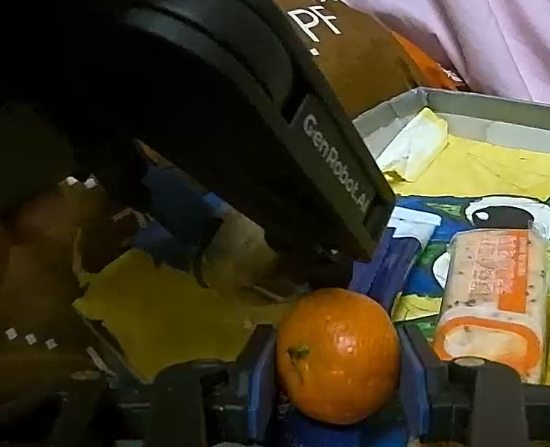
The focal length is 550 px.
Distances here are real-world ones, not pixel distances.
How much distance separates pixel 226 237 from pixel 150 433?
0.130m

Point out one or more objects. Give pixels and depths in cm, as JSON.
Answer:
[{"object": "small orange", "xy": [337, 354], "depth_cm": 12.5}]

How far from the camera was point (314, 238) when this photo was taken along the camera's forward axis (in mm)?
142

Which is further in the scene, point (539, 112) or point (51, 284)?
point (539, 112)

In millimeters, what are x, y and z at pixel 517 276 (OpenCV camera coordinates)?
(82, 18, 174)

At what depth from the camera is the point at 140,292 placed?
0.679 feet

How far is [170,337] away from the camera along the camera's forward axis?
188 millimetres

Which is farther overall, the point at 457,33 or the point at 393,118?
the point at 457,33

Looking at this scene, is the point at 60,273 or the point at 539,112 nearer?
the point at 60,273

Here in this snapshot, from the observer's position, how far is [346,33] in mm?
318

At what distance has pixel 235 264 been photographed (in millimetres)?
196

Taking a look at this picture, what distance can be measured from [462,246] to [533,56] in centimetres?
22.2

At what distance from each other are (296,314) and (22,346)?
0.471 ft

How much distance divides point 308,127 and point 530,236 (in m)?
0.126

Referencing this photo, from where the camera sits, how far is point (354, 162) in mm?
128

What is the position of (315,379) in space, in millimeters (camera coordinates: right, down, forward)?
(9, 36, 124)

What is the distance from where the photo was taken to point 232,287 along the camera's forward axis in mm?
195

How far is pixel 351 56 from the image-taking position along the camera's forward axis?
1.038 ft
